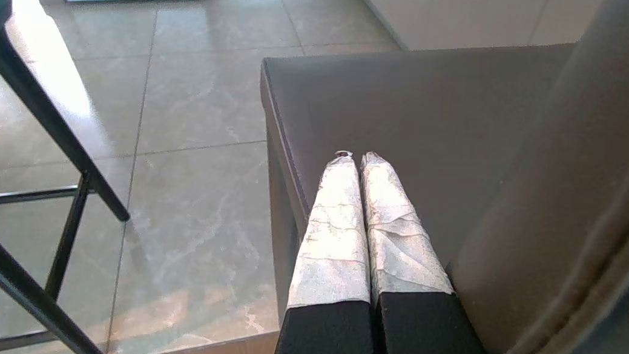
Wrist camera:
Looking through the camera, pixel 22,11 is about 1.7 meters away.
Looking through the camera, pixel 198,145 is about 1.2 meters away.
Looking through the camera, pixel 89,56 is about 1.5 meters away.
